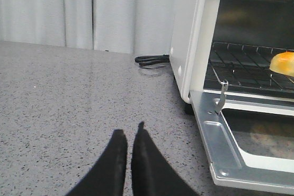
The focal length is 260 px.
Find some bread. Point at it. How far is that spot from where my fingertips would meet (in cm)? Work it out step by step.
Where the fingertips would meet: pixel (130, 148), depth ≈ 11.6 cm
Bread: pixel (287, 62), depth ≈ 31.7 cm
Ahead = object depth − fingertip depth = 31.7 − 11.6 = 20.1 cm
Right of the fingertips ≈ 18.9 cm
Down from the fingertips ≈ -4.7 cm
Distance = √(ahead² + right² + down²) = √(20.1² + 18.9² + (-4.7)²) = 28.0 cm
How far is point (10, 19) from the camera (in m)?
0.657
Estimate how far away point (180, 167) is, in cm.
26.2
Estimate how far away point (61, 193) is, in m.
0.218
